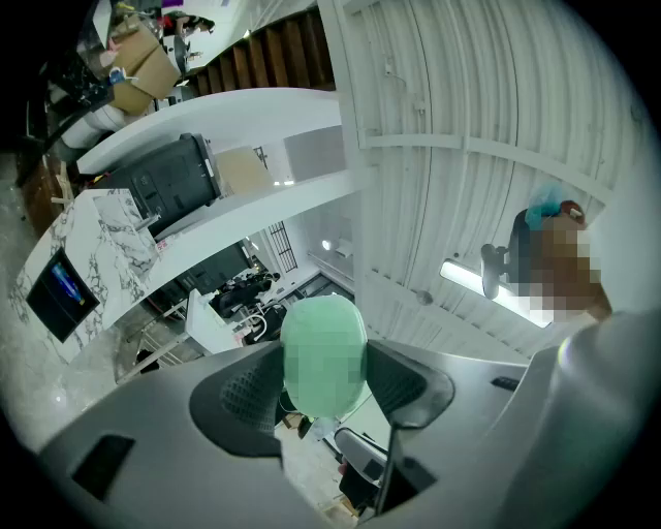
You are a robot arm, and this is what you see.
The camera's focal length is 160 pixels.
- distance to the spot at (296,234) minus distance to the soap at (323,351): 7.41 m.
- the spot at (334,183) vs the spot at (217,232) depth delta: 0.44 m.
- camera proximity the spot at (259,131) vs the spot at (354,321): The spot at (354,321).
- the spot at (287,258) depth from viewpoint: 7.73 m.
